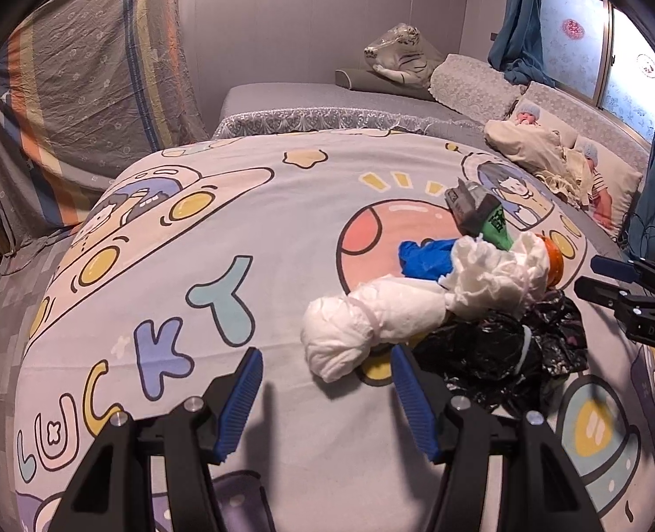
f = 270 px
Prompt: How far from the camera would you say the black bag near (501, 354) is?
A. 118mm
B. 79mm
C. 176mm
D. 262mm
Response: A.

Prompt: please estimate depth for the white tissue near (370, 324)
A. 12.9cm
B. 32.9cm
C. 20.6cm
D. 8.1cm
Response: A.

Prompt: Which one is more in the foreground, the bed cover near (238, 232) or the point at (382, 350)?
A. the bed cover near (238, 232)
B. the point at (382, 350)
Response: B.

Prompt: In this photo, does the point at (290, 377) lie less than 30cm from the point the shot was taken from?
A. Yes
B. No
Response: A.

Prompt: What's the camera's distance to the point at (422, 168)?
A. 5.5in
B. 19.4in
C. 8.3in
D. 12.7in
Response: D.

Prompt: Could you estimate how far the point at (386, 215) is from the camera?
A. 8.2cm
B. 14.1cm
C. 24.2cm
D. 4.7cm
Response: C.

